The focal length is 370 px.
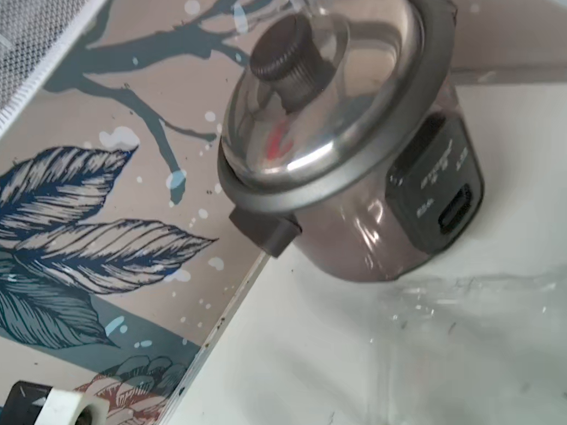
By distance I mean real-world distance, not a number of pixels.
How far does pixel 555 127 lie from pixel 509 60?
12.2 centimetres

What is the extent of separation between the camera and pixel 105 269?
0.430 metres

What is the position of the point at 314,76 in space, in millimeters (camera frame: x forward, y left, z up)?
(272, -20, 88)

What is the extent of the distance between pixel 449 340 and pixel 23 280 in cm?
43.2

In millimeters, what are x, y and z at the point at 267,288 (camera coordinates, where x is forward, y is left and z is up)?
(466, 22, -93)

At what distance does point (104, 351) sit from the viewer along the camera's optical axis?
1.473ft

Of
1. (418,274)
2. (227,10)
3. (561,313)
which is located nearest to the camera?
(561,313)

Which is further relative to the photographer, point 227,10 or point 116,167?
point 227,10

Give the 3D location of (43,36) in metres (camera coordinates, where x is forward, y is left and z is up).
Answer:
(0.319, 0.211, 0.143)

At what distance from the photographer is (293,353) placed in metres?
0.392

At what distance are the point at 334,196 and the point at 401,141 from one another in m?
0.050

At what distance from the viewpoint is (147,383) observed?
0.496m

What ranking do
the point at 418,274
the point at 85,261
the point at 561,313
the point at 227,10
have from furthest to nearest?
1. the point at 227,10
2. the point at 85,261
3. the point at 418,274
4. the point at 561,313

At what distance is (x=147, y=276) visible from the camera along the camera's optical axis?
0.467 meters

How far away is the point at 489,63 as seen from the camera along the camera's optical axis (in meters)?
0.475

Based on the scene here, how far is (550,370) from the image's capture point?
0.270 meters

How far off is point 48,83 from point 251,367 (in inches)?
13.96

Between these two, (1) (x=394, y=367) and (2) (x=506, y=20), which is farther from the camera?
(2) (x=506, y=20)

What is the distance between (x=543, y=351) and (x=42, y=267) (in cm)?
47.3

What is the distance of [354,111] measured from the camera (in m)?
0.243

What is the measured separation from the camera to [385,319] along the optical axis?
0.356 meters

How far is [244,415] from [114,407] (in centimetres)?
21.7
